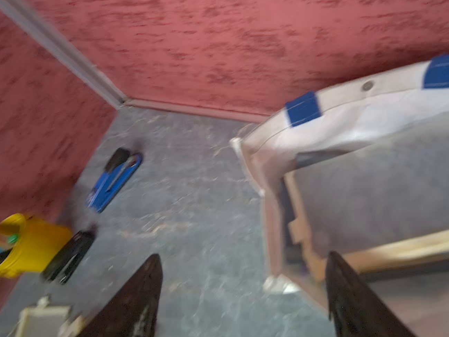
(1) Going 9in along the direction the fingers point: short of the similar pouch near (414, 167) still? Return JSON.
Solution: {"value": false}
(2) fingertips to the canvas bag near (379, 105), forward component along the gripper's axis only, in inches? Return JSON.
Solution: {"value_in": 7.3}
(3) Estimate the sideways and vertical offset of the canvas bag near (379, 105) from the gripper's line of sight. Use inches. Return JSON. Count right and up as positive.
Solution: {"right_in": 6.1, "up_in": 0.0}
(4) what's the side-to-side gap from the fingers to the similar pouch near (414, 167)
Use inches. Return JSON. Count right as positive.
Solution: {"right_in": 7.7}
